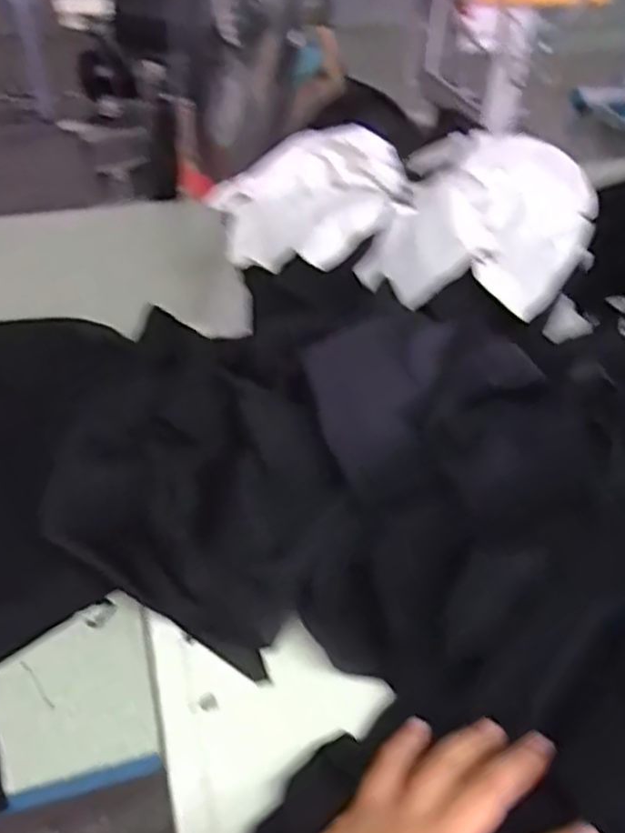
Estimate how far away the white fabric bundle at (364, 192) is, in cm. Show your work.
Endpoints: (205, 195), (592, 238)
Physical span ≈ 38.8 cm
Span in the image = √((592 − 205)² + (238 − 195)²) = 389 px
Focal length ≈ 710 px
Distance = focal length × physical span ÷ span in the image = 710 × 38.8 ÷ 389 = 70.8 cm
